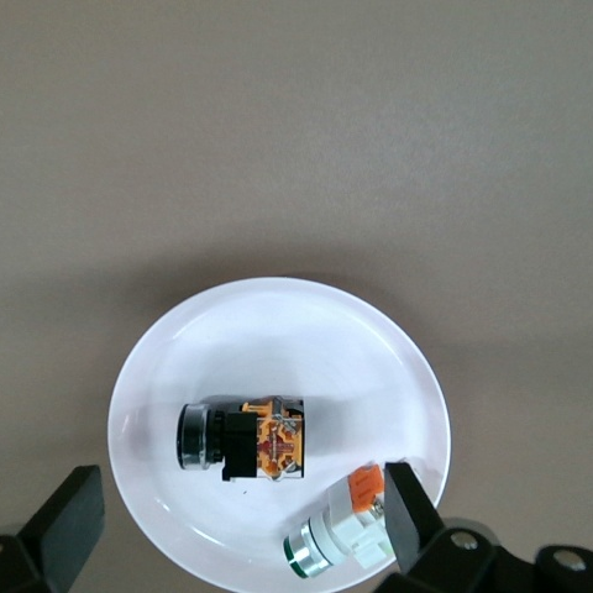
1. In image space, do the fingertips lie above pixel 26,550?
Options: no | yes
yes
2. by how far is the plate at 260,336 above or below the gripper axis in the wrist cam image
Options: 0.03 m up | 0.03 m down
0.03 m up
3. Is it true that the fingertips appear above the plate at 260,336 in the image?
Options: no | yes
no
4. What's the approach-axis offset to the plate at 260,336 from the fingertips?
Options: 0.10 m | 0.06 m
0.10 m
